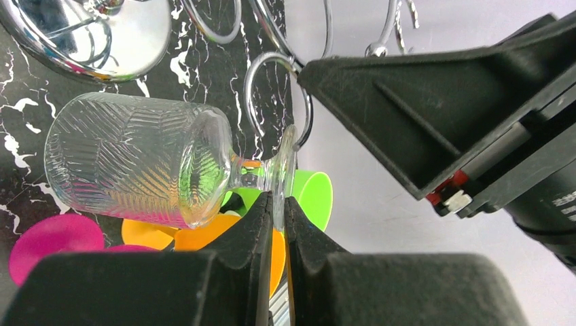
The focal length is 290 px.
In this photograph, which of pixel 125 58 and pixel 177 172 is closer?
pixel 177 172

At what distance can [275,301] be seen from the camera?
1.975ft

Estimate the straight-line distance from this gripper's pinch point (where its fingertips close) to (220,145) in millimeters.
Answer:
41

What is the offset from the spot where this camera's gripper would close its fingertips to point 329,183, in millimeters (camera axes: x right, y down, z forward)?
(57, 3, 199)

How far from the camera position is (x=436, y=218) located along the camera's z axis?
501 mm

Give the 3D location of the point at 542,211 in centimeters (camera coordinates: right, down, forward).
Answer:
(11.3, 2.0, 12.6)

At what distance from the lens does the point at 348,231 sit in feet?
2.019

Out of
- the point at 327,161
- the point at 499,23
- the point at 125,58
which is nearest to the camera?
the point at 125,58

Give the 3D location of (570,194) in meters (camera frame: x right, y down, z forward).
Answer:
(0.116, 0.012, 0.117)

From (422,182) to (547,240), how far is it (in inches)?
2.62

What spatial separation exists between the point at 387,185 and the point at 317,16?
32.1cm

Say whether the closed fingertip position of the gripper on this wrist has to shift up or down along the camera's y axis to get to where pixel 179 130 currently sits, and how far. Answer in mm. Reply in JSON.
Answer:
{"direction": "up", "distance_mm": 34}

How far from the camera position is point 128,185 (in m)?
0.133

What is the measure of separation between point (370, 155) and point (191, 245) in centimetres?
37.7

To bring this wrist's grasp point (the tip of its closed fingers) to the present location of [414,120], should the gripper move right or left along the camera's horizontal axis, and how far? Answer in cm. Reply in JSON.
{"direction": "right", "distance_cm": 6.2}

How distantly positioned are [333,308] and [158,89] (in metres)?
0.354

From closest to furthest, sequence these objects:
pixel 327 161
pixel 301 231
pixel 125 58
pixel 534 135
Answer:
1. pixel 301 231
2. pixel 534 135
3. pixel 125 58
4. pixel 327 161

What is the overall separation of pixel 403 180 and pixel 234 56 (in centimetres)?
36.0

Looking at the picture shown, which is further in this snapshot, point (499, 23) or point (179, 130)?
point (499, 23)

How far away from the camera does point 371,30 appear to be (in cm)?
46.1

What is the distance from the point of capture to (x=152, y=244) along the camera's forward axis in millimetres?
349

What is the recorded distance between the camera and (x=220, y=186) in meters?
0.150

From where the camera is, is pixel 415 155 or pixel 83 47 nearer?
pixel 415 155

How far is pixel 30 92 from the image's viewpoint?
24.3cm

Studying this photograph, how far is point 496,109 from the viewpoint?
0.121 meters

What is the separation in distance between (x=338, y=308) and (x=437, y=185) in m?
0.112

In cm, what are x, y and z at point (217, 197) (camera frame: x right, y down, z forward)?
(-3.3, 1.6, 15.0)
